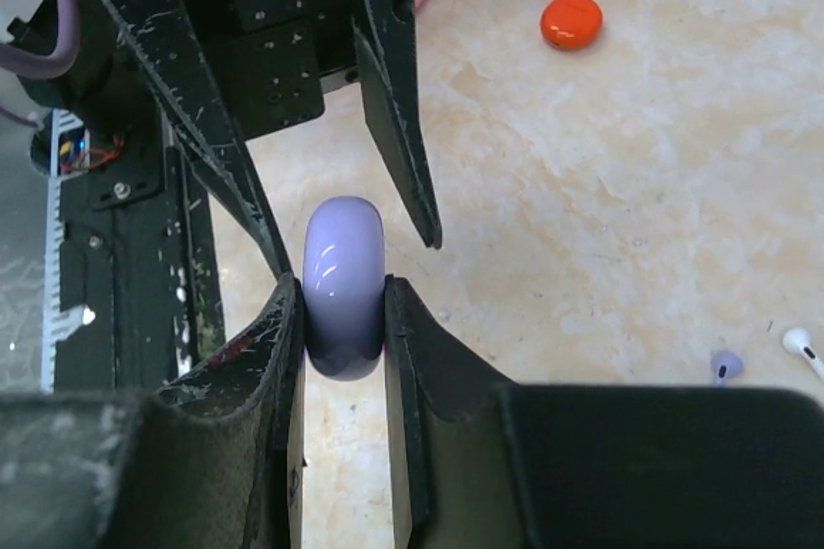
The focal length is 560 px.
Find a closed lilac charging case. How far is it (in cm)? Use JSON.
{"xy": [344, 279], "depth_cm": 12.8}
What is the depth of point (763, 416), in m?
0.033
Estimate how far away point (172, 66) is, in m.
0.166
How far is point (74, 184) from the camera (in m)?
0.514
